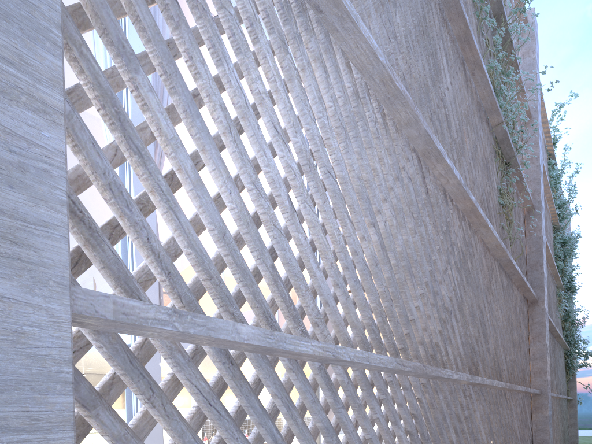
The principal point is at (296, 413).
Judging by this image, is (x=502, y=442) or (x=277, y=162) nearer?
(x=502, y=442)

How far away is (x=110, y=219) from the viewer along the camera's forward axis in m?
0.70

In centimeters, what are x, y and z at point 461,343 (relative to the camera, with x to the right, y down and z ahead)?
(77, -32, 222)

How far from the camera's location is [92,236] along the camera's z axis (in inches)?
23.9

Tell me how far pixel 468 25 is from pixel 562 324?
6218 millimetres

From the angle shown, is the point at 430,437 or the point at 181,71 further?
the point at 181,71

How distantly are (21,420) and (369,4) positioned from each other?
163 centimetres

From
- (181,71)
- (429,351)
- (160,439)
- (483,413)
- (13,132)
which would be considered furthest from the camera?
(181,71)

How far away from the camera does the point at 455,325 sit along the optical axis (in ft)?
6.83

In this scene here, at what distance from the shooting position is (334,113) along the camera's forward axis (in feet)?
3.93

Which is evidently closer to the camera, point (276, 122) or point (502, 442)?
point (276, 122)

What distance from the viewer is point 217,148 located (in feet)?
2.67

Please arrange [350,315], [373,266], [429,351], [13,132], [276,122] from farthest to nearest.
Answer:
[429,351] > [373,266] > [350,315] > [276,122] > [13,132]

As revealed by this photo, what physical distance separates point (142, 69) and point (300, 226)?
1.40 ft

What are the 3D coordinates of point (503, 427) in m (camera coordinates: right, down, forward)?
(1.33, 0.09, 3.04)

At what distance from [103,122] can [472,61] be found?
231 centimetres

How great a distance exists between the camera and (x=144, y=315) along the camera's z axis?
565mm

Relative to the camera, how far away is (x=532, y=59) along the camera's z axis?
4.06 metres

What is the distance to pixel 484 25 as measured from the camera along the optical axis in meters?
2.88

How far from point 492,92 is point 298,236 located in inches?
89.3

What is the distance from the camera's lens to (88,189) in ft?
14.9

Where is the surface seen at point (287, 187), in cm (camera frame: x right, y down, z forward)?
(-2, -52, 109)

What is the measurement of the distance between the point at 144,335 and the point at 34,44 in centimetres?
31
